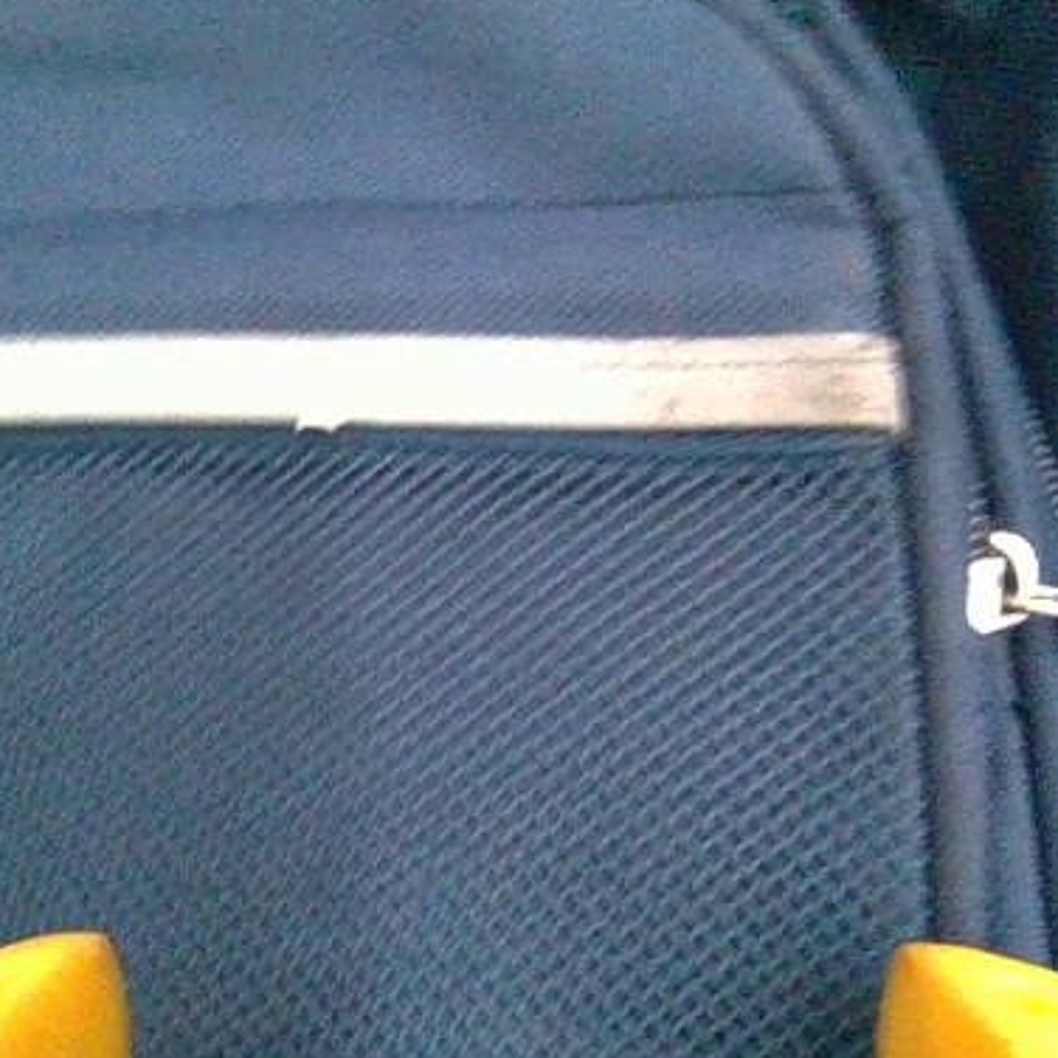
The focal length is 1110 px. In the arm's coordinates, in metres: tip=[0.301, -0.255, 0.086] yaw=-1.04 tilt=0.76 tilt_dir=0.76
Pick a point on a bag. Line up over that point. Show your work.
Bag: at (319, 167)
Going straight down, the gripper lands at: (525, 993)
Offset right in the image ≈ -0.024 m
Offset up in the image ≈ 0.092 m
Image right, in the arm's axes = (cos(yaw), sin(yaw)) = (cos(-1.04), sin(-1.04)) = (0.506, -0.862)
Image up, in the arm's axes = (-sin(yaw), cos(yaw)) = (0.862, 0.506)
Move = offset right × image right + offset up × image up = -0.024 × (0.506, -0.862) + 0.092 × (0.862, 0.506) = (0.067, 0.067) m
New position = tip + move = (0.301, -0.255) + (0.067, 0.067) = (0.368, -0.188) m
Length of the move = √(0.067² + 0.067²) = 0.095 m
Lined up already (within 0.02 m)? 0.095 ≥ 0.02, so no
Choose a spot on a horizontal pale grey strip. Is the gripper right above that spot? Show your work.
Horizontal pale grey strip: at (263, 381)
Going straight down, the gripper lands at: (525, 993)
Offset right in the image ≈ -0.028 m
Offset up in the image ≈ 0.063 m
Image right, in the arm's axes = (cos(yaw), sin(yaw)) = (cos(-1.04), sin(-1.04)) = (0.506, -0.862)
Image up, in the arm's axes = (-sin(yaw), cos(yaw)) = (0.862, 0.506)
Move = offset right × image right + offset up × image up = -0.028 × (0.506, -0.862) + 0.063 × (0.862, 0.506) = (0.040, 0.056) m
New position = tip + move = (0.301, -0.255) + (0.040, 0.056) = (0.341, -0.199) m
Length of the move = √(0.040² + 0.056²) = 0.069 m
Lined up (within 0.02 m)? 0.069 ≥ 0.02, so no
